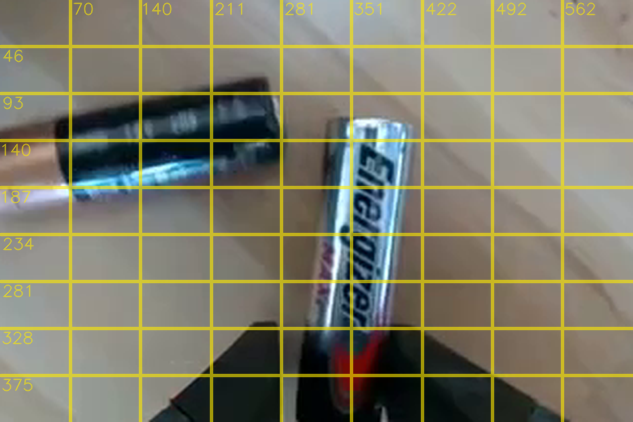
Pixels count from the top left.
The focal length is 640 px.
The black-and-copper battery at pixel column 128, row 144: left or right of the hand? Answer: From the hand's current position, the black-and-copper battery at pixel column 128, row 144 is to the left.
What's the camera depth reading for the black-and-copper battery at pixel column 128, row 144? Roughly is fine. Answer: Along the camera's viewing axis, the black-and-copper battery at pixel column 128, row 144 is 4 inches out.
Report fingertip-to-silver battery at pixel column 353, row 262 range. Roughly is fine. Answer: Distance from the claw tips to the silver battery at pixel column 353, row 262 is estimated at 1 inch.
